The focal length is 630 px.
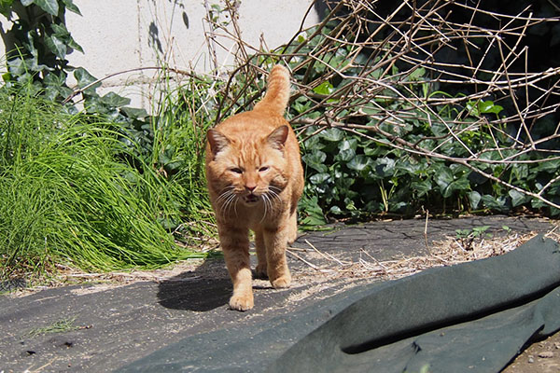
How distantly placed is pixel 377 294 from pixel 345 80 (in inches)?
143

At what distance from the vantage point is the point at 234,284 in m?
3.25

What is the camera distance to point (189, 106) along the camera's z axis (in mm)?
5074

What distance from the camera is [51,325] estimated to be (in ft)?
9.79

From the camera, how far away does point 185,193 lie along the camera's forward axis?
482 cm

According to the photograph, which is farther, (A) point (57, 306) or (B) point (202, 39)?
(B) point (202, 39)

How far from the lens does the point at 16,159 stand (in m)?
4.11

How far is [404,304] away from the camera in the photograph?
96.3 inches

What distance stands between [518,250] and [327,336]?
114 centimetres

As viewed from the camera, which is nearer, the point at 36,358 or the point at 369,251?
the point at 36,358

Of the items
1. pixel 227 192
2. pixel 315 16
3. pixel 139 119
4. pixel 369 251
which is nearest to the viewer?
pixel 227 192

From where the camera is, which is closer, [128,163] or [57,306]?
[57,306]

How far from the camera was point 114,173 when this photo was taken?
435 cm

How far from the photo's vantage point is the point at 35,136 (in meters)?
4.31

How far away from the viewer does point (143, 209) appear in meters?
4.37

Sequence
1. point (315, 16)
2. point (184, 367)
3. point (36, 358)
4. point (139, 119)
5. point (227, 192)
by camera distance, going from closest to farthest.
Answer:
point (184, 367)
point (36, 358)
point (227, 192)
point (139, 119)
point (315, 16)

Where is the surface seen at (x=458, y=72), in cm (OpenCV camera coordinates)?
(185, -118, 654)

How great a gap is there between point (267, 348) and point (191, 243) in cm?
239

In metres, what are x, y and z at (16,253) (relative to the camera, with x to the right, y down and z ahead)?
(-1.54, 0.39, 3.69)

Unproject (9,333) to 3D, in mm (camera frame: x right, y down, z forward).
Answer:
(-1257, 684, 2936)

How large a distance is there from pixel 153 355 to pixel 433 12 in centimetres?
289

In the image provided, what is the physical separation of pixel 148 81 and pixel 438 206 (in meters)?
2.75

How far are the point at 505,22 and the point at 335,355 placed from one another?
510 cm
